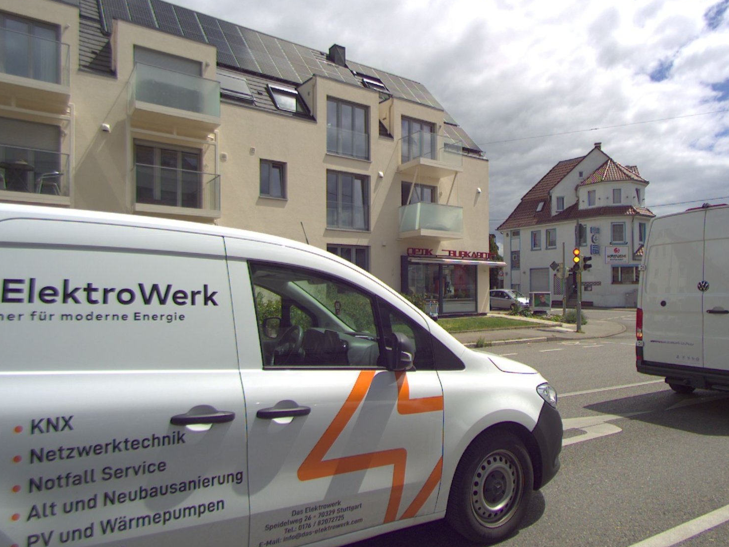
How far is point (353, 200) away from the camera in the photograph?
782 inches

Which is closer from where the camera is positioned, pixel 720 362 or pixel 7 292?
pixel 7 292

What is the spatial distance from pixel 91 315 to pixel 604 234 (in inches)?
1708

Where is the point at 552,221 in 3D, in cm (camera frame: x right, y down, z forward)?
(1724, -457, 4371)

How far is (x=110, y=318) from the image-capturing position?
2.02 metres

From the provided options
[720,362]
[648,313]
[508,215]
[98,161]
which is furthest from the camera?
[508,215]

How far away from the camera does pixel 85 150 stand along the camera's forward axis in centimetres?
1471

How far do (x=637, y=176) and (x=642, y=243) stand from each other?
39550 millimetres

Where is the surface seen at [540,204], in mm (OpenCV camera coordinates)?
(16795, -6372, 45664)

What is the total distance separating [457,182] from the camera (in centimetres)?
2270

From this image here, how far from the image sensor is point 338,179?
19.4m

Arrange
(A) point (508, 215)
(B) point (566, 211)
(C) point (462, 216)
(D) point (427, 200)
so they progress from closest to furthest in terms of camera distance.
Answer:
1. (D) point (427, 200)
2. (C) point (462, 216)
3. (B) point (566, 211)
4. (A) point (508, 215)

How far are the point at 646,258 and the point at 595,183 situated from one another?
38.1m

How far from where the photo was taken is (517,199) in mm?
48440

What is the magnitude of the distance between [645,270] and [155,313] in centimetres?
658

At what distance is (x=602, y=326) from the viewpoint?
764 inches

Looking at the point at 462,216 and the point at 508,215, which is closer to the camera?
the point at 462,216

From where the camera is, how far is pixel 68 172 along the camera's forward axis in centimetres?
1372

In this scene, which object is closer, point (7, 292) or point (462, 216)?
point (7, 292)

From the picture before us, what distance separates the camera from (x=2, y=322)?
186 cm

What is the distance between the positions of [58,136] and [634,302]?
15.1 m

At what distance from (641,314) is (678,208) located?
1.46m

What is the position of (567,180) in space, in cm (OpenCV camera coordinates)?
(1852, -813, 4361)
